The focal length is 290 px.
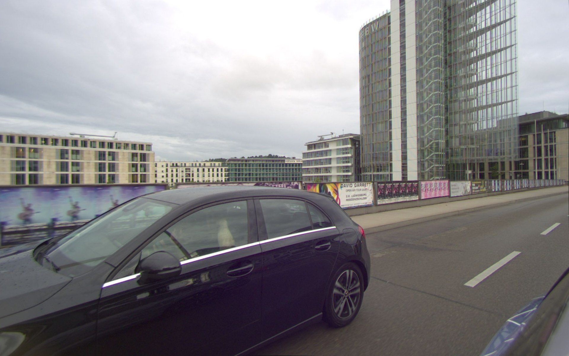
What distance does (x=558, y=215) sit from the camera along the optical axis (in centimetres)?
1133

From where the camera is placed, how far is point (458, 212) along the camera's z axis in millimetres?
12315

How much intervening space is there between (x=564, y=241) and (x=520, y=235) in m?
0.84

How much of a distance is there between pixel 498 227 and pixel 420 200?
5.34 metres

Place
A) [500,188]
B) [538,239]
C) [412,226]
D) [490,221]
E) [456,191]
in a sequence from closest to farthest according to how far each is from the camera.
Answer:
1. [538,239]
2. [412,226]
3. [490,221]
4. [456,191]
5. [500,188]

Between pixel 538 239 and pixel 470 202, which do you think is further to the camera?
pixel 470 202

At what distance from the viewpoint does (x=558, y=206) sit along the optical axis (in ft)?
48.5

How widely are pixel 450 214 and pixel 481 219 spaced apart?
56.5 inches

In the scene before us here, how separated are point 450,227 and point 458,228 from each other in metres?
0.29

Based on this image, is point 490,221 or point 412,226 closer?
point 412,226

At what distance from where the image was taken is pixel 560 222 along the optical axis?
9.62 m

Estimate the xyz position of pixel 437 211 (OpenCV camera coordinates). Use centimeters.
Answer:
(588, 135, 1105)

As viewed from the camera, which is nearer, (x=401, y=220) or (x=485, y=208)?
(x=401, y=220)

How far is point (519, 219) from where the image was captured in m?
10.3

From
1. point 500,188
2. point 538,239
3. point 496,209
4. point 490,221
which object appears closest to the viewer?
point 538,239

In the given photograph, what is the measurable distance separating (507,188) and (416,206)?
18.0 metres

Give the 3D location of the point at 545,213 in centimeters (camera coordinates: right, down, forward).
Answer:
(1100, 154, 1224)

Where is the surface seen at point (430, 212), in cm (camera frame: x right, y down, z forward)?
(570, 139, 1122)

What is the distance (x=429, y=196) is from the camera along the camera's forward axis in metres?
14.6

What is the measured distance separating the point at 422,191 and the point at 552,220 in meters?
4.75

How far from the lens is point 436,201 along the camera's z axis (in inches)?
602

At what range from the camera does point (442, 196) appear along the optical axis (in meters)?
15.9

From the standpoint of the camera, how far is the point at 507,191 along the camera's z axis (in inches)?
1001
